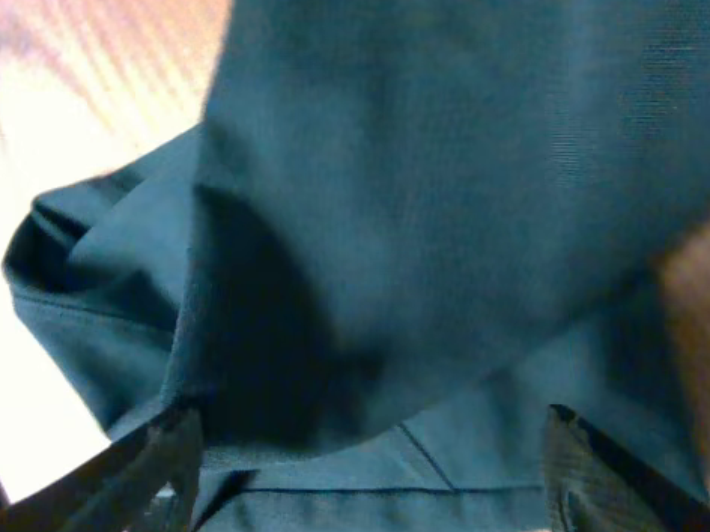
Tell me the distance from the camera to point (x=333, y=169). Use centimetres. Format: JSON

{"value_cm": 11.9}

What depth does the camera see point (x=555, y=311) at (centimetres)? Format: JSON

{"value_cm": 11.1}

Does the camera see point (x=370, y=259) at a greater distance than point (x=629, y=131)? Format: JSON

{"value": true}

In this picture, how far from the camera is point (x=674, y=325) (centimetres)? Format: JSON

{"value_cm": 10.5}

